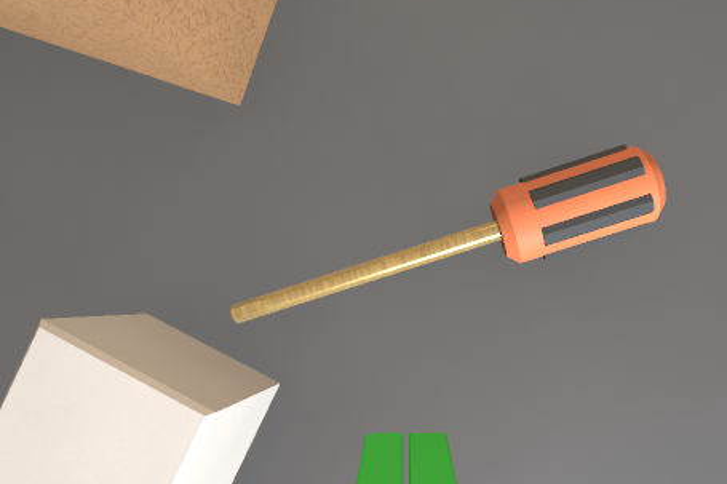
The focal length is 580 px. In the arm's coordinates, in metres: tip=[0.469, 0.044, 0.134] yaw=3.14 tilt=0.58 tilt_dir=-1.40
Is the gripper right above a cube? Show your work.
Cube: at (122, 443)
Going straight down, the gripper lands at: (425, 404)
Offset right in the image ≈ -0.068 m
Offset up in the image ≈ -0.001 m
Image right, in the arm's axes = (cos(yaw), sin(yaw)) = (cos(3.14), sin(3.14)) = (-1.000, 0.002)
Image up, in the arm's axes = (-sin(yaw), cos(yaw)) = (-0.002, -1.000)
Move = offset right · image right + offset up · image up = -0.068 · (-1.000, 0.002) + (-0.001) · (-0.002, -1.000) = (0.068, 0.001) m
New position = tip + move = (0.469, 0.044) + (0.068, 0.001) = (0.537, 0.045) m
Distance to move = √(0.068² + 0.001²) = 0.068 m
Lined up (within 0.02 m)? 0.068 ≥ 0.02, so no
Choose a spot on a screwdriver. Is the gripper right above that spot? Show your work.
Screwdriver: at (523, 224)
Going straight down, the gripper lands at: (425, 404)
Offset right in the image ≈ 0.028 m
Offset up in the image ≈ 0.052 m
Image right, in the arm's axes = (cos(yaw), sin(yaw)) = (cos(3.14), sin(3.14)) = (-1.000, 0.002)
Image up, in the arm's axes = (-sin(yaw), cos(yaw)) = (-0.002, -1.000)
Move = offset right · image right + offset up · image up = 0.028 · (-1.000, 0.002) + 0.052 · (-0.002, -1.000) = (-0.028, -0.052) m
New position = tip + move = (0.469, 0.044) + (-0.028, -0.052) = (0.441, -0.008) m
Distance to move = √((-0.028)² + (-0.052)²) = 0.059 m
Lined up (within 0.02 m)? 0.059 ≥ 0.02, so no
